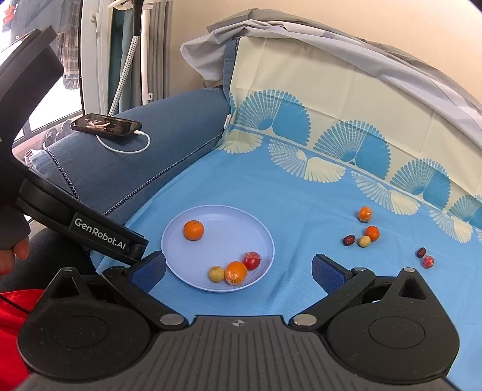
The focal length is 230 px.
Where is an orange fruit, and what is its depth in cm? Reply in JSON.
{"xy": [193, 230], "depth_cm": 39.7}
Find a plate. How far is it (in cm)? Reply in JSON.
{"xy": [233, 232], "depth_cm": 43.1}
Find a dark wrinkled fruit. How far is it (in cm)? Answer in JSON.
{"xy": [348, 241], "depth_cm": 44.0}
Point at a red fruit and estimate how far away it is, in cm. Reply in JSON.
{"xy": [429, 261], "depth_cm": 38.7}
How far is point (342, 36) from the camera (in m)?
0.532
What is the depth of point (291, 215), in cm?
50.8
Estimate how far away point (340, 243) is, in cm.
44.7
